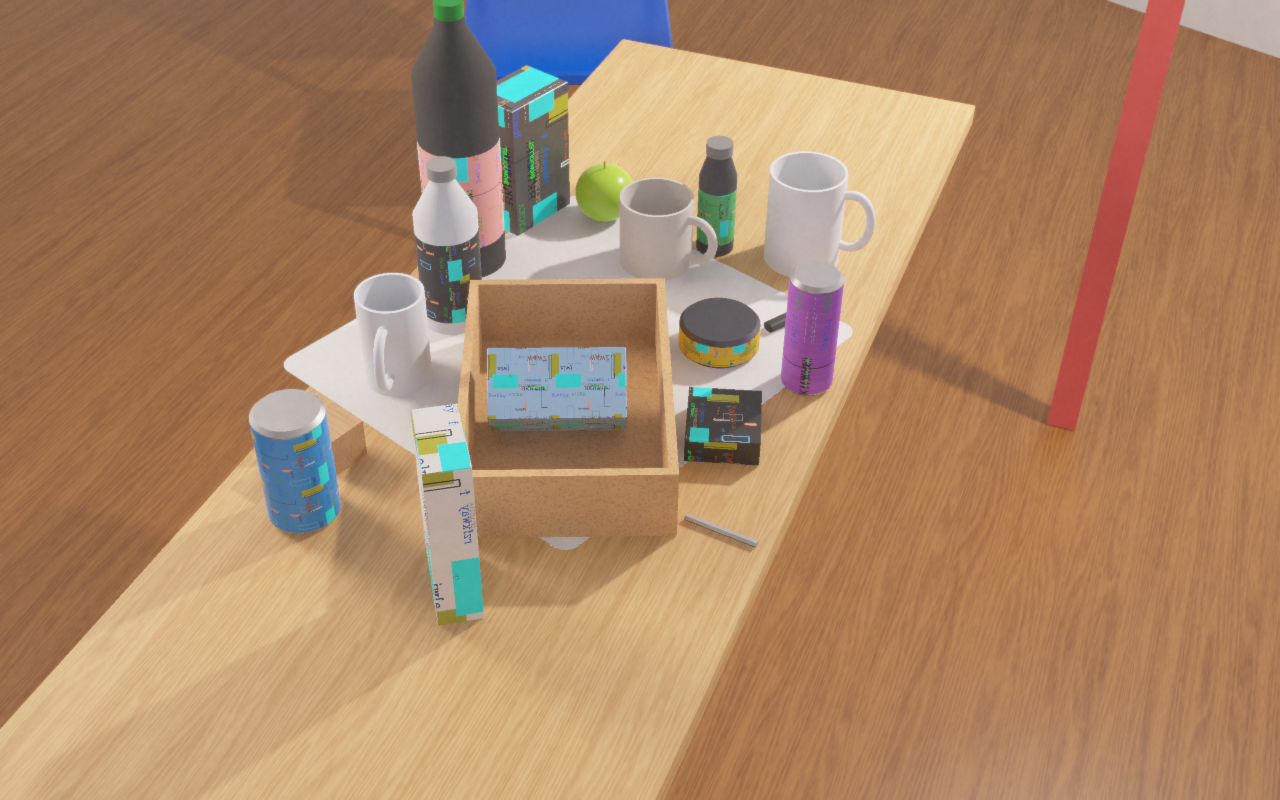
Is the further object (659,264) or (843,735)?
(843,735)

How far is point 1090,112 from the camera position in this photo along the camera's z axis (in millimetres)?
3865

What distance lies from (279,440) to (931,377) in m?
1.944

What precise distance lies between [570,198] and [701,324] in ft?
1.098

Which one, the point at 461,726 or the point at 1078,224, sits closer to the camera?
the point at 461,726

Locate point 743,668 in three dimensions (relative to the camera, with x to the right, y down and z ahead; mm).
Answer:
(167, 433, 2425)

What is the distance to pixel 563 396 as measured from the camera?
1.408m

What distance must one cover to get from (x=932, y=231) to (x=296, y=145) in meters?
1.551

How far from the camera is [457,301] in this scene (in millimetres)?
1570

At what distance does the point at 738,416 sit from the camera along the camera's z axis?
145.4 cm

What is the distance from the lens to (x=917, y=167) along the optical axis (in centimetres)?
187.5

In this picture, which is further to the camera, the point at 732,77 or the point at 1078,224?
the point at 1078,224

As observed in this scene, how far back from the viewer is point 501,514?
1343 mm

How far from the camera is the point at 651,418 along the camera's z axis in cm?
148.9

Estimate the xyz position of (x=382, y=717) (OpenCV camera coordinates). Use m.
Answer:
(-0.206, 0.254, 1.205)

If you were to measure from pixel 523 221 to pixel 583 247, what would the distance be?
0.077 m

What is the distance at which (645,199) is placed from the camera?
1.700m

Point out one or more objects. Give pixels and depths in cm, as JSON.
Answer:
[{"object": "box", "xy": [533, 147], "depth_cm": 169.6}, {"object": "mug", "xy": [393, 334], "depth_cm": 146.6}]
